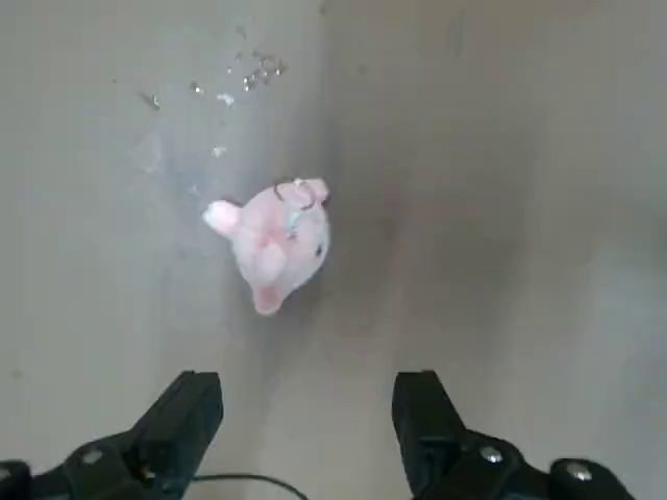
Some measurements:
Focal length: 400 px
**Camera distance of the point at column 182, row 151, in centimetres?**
32.5 cm

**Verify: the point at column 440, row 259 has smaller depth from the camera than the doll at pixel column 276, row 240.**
no

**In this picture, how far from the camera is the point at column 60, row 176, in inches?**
12.3 in

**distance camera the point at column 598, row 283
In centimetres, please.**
40.3 cm

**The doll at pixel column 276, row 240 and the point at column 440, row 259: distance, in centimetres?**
17.0 cm

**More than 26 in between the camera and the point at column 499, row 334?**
no

